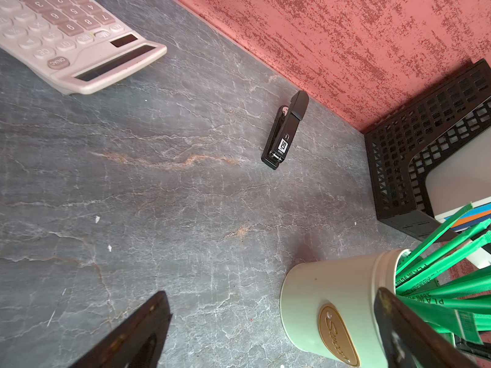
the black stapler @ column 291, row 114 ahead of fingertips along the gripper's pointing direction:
30.9 cm
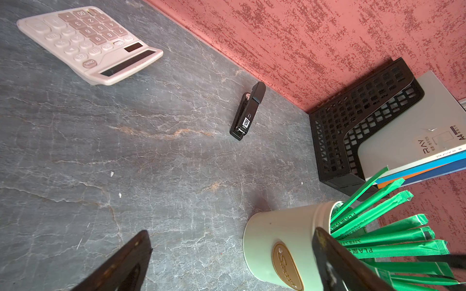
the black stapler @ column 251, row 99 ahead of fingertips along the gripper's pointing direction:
32.0 cm
